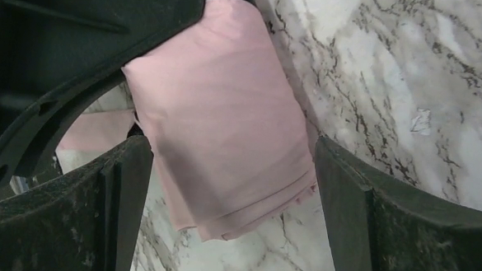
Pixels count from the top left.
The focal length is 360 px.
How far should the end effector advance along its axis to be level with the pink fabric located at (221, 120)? 0.011 m
